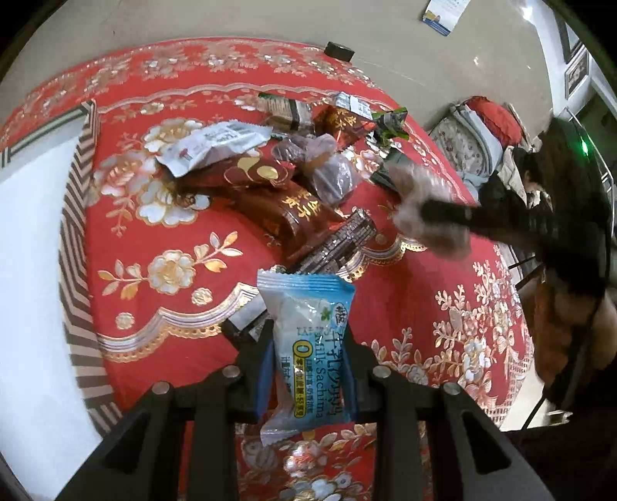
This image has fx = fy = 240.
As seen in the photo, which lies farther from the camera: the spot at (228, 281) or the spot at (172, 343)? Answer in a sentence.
Between the spot at (228, 281) and the spot at (172, 343), the object deeper in the scene is the spot at (228, 281).
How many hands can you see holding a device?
I can see one hand, at the right side of the view.
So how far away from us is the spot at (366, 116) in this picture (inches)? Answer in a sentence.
The scene depth at the spot at (366, 116) is 10.1 in.
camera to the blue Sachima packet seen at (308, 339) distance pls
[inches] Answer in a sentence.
Measured from the camera, the blue Sachima packet seen at (308, 339) is 3.8 in away.
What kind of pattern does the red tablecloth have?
It has a floral pattern with pale flowers, gold leaves and scalloped bands.
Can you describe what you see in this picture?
A black gripper is at a blue and clear snack packet over a table with a red floral tablecloth, where more wrapped snacks are piled up, while another dark gripper device is held by a hand on the right.
